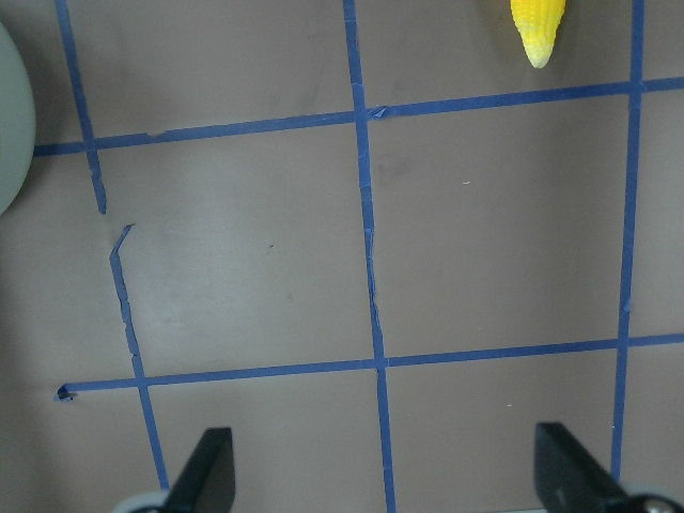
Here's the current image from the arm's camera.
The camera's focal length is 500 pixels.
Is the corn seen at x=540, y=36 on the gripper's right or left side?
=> right
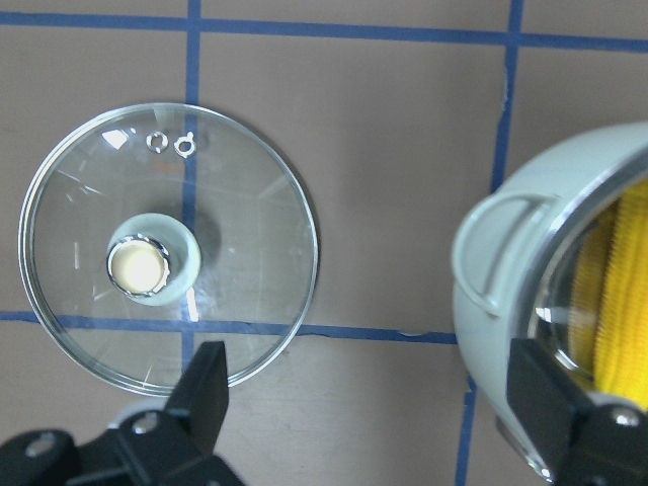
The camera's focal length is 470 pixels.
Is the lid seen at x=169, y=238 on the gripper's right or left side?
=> left
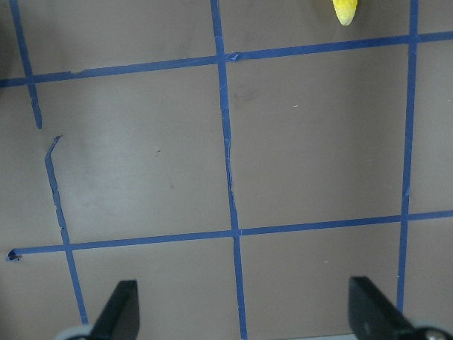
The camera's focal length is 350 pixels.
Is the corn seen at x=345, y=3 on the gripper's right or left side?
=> right
